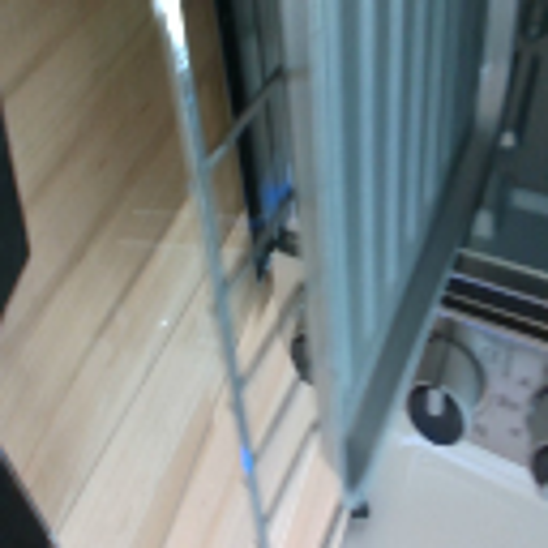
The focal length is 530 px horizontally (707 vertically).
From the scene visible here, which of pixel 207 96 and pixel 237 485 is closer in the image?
pixel 207 96

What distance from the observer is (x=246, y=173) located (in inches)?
10.58

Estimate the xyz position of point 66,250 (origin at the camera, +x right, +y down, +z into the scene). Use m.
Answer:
(-0.074, -0.006, 0.189)

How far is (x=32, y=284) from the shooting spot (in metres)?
0.18

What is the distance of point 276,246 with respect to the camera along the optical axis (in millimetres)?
293

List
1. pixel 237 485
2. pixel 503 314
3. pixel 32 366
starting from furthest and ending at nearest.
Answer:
pixel 237 485, pixel 503 314, pixel 32 366

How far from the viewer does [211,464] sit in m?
0.32

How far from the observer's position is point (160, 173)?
22.8 centimetres

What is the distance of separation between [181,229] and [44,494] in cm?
10.1

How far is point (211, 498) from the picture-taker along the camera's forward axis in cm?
32.2

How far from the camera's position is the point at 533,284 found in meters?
0.24

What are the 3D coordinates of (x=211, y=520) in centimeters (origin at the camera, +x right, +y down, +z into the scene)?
(-3.8, 11.4, 32.6)

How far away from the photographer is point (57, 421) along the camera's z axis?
0.637 ft

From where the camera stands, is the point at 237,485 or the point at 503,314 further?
the point at 237,485

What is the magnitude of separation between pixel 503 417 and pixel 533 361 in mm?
32

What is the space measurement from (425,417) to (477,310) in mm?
49

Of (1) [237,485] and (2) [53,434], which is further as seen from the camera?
(1) [237,485]

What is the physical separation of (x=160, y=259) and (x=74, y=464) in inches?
2.86

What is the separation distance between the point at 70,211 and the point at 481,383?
7.88 inches

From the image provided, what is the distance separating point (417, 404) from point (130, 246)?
15.4 centimetres

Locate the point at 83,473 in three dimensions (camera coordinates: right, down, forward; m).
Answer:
(-0.076, 0.059, 0.211)

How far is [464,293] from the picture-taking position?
0.26m

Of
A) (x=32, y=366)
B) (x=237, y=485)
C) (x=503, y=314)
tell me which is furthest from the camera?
(x=237, y=485)
